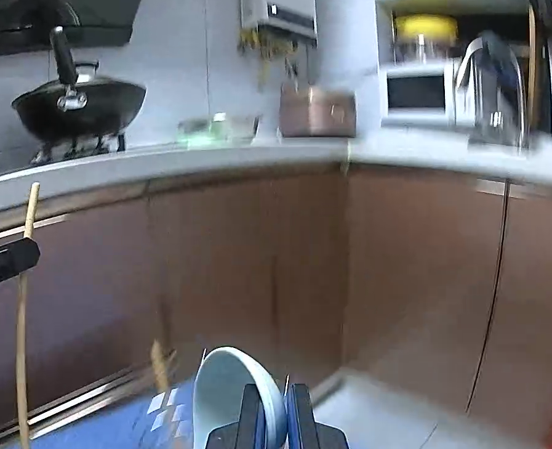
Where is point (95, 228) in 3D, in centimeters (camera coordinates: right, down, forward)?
(-28.7, -0.3, 55.7)

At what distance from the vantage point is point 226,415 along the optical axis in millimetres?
137

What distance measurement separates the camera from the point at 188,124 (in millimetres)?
1127

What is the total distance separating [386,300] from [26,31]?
1.288 m

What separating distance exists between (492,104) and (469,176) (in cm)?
54.8

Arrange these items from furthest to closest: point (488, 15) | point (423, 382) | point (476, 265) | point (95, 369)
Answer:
point (488, 15) > point (423, 382) > point (476, 265) > point (95, 369)

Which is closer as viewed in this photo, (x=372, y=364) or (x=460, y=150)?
(x=460, y=150)

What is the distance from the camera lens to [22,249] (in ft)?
0.606

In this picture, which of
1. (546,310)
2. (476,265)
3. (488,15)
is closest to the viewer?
(546,310)

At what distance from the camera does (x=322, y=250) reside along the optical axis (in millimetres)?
1007

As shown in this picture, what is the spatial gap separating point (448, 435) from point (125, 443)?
95.3cm

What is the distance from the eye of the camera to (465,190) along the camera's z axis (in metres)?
0.819

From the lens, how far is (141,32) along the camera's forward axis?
3.693 feet

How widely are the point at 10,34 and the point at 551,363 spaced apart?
163.5 cm

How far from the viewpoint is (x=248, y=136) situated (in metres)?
1.162

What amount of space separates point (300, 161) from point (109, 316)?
551 millimetres

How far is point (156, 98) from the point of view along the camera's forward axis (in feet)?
3.965

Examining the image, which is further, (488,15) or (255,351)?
(488,15)

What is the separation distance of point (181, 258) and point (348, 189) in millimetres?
553

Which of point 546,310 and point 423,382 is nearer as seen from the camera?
point 546,310

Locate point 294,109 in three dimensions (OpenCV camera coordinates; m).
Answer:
(0.070, -0.449, 1.428)

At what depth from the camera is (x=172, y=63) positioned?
1.229 metres

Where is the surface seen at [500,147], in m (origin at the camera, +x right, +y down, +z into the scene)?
(0.768, -0.303, 1.138)
